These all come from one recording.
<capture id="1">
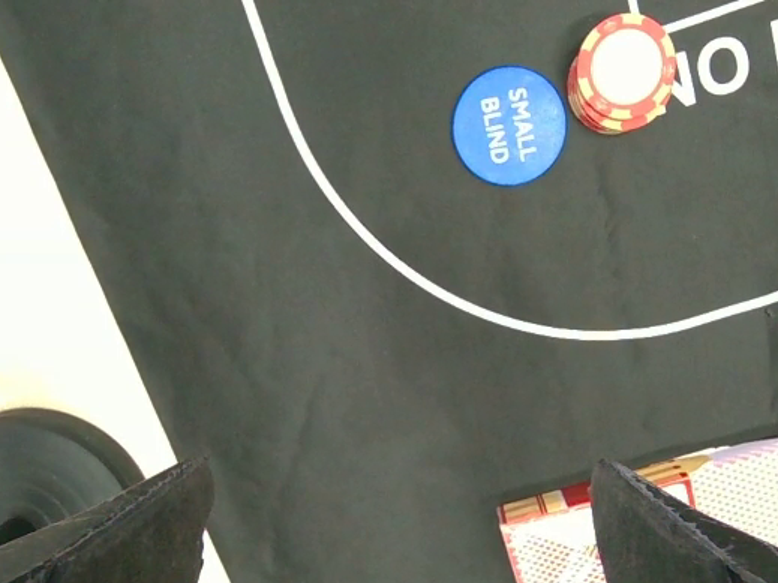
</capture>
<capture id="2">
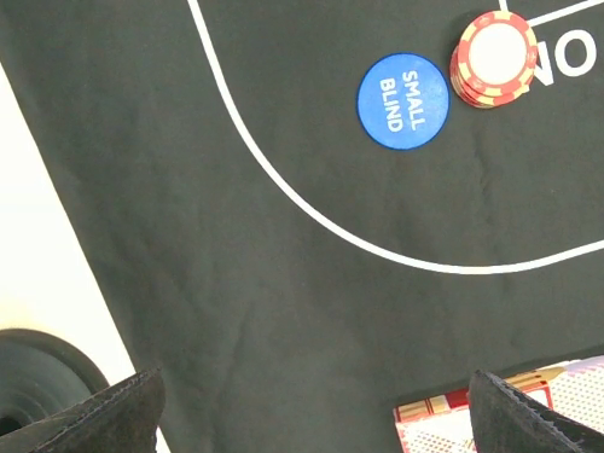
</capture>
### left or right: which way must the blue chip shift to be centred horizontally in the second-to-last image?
left

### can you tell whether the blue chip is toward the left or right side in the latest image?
right

